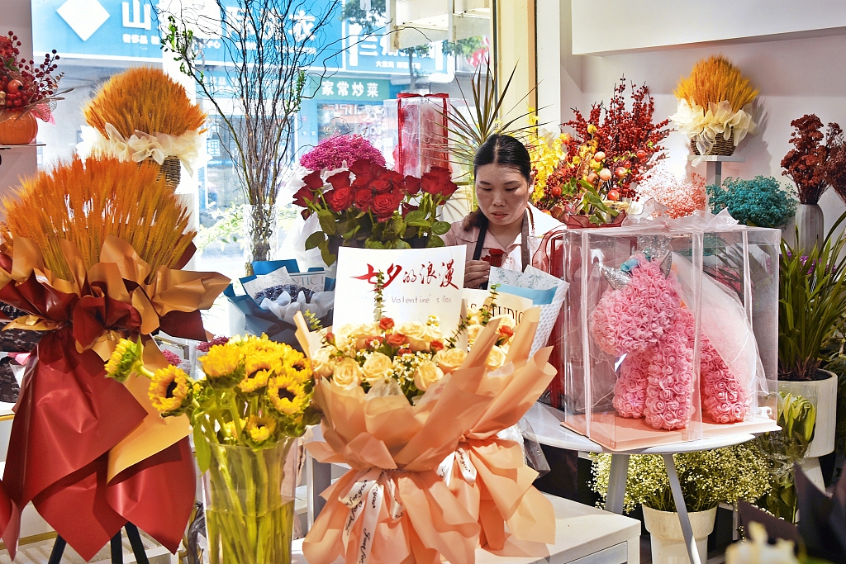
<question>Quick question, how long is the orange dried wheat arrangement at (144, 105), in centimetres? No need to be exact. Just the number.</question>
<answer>40</answer>
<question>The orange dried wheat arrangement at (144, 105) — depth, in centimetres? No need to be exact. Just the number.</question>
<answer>438</answer>
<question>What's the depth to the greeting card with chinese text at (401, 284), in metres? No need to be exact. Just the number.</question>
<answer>2.57</answer>
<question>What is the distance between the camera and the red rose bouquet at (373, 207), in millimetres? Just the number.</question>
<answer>2921</answer>
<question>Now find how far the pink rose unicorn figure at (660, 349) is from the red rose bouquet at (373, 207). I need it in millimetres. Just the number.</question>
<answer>774</answer>
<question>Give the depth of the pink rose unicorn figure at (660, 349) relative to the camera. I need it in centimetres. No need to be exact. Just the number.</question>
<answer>308</answer>
